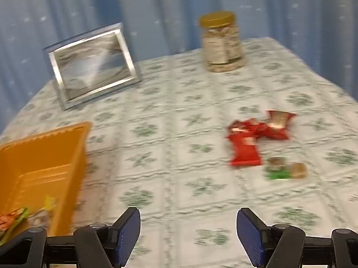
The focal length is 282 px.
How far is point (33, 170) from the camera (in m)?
0.490
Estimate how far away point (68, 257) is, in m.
0.083
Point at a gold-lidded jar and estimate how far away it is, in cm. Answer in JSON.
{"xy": [222, 41], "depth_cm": 64.2}
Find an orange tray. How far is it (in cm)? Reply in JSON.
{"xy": [13, 157], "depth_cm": 47.6}
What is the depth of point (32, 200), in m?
0.429
